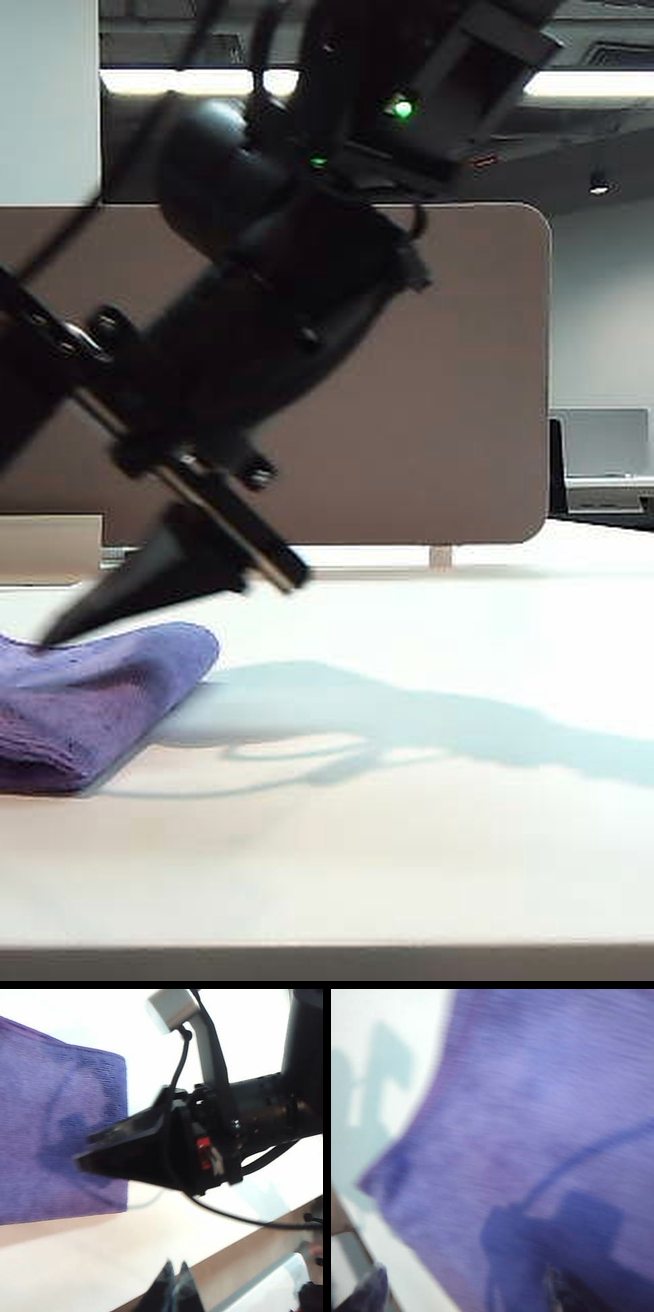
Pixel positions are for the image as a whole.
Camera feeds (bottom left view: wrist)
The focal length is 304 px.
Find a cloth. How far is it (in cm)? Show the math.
Position in the image: (48, 1123)
Edges: (55, 1038), (55, 1218)
Apparent span = 1218 - 1038 = 180 px
Real span: about 15.3 cm
Distance from the camera = focal length * real span / apparent span = 304 * 15.3 / 180 = 25.8 cm
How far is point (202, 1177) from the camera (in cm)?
19.7
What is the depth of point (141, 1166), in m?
0.203
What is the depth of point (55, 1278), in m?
0.248
